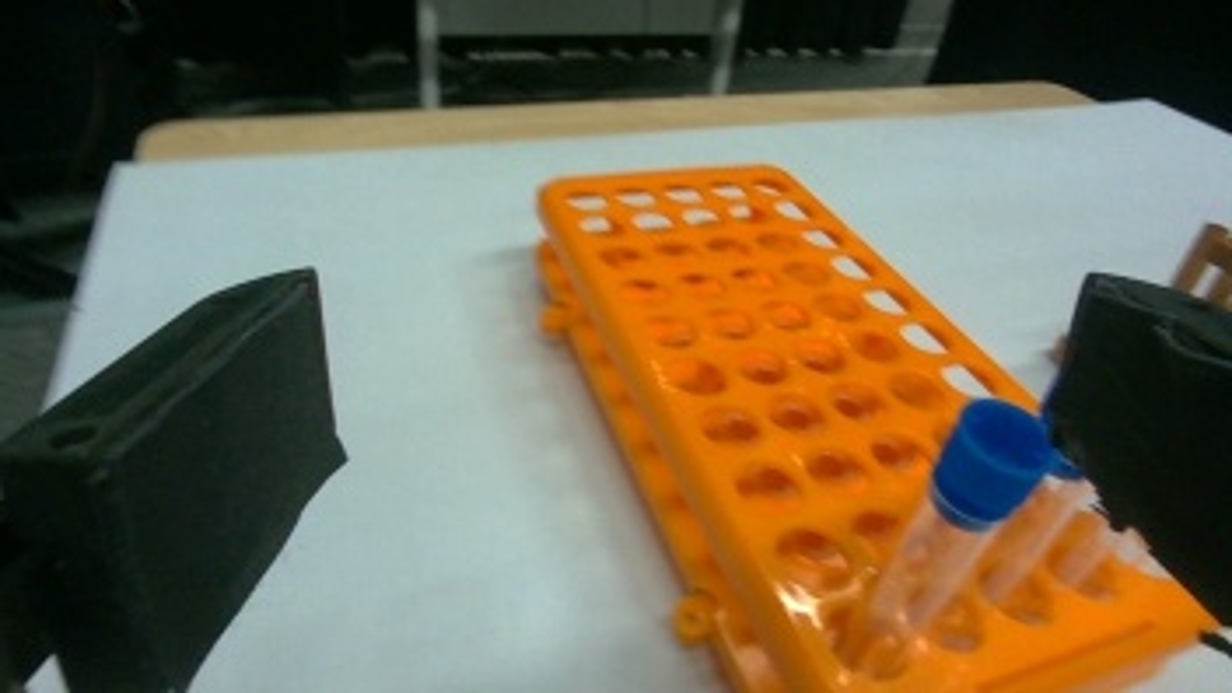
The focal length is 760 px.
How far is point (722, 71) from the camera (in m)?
1.961
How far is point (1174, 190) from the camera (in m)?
0.518
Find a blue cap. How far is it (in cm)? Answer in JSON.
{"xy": [992, 467], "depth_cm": 12.0}
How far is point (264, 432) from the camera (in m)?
0.075
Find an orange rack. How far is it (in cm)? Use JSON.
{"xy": [782, 369], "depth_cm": 24.8}
